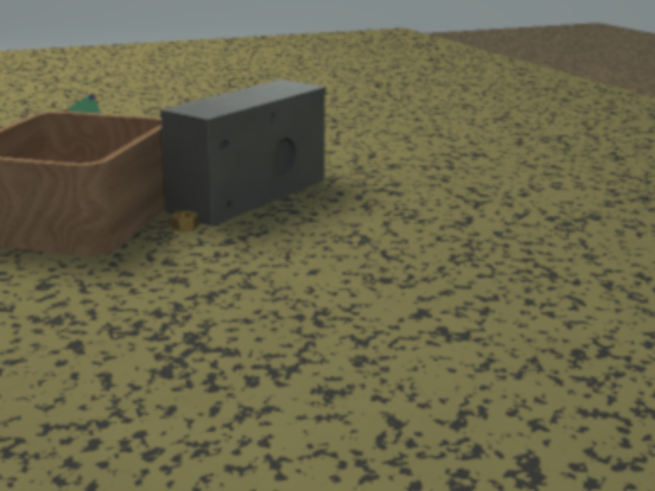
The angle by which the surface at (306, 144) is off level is 90°.
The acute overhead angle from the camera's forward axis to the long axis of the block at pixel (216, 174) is 36°.
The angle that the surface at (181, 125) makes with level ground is 90°.
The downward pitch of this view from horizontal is 22°.
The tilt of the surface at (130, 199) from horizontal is 90°.
